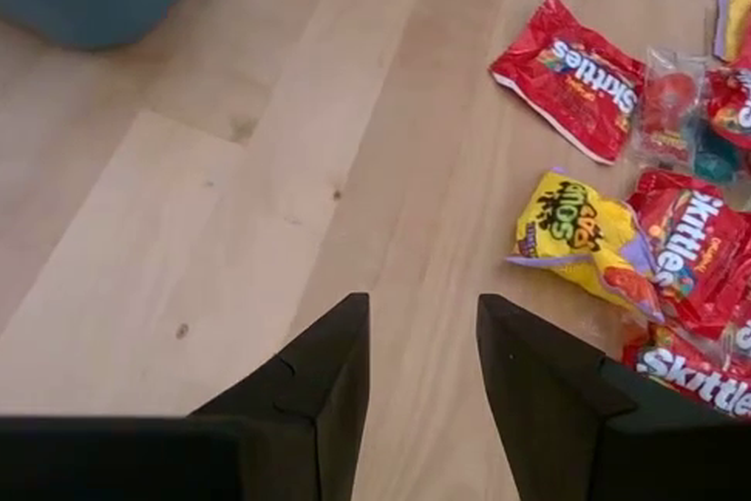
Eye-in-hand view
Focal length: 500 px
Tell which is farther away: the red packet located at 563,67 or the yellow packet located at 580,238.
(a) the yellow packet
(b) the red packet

b

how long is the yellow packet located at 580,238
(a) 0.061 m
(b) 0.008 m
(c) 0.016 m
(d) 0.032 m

a

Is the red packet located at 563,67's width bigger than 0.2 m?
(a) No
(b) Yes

a

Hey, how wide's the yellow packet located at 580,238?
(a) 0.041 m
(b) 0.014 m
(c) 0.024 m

a

